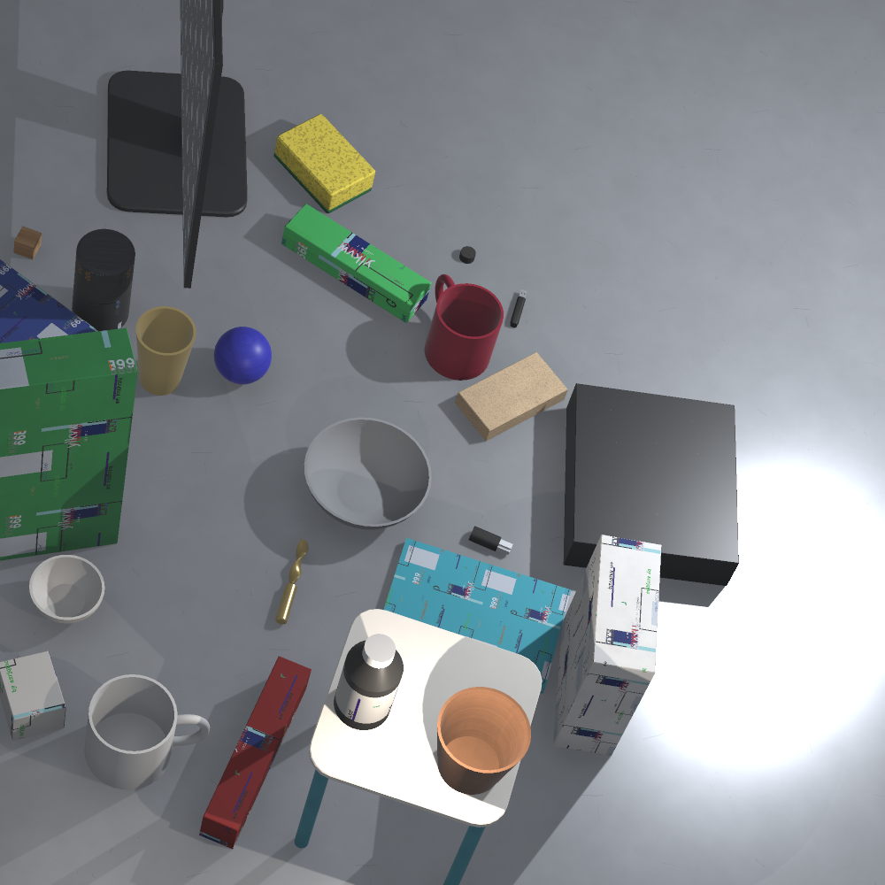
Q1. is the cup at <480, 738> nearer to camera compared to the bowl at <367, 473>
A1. Yep

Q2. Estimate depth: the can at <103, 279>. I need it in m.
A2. Approx. 2.70m

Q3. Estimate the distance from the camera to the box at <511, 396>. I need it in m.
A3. Approx. 2.82m

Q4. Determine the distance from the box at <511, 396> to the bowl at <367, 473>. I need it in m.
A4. Approx. 0.20m

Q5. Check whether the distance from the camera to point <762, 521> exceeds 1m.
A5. Yep

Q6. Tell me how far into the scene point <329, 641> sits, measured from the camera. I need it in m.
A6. Approx. 2.63m

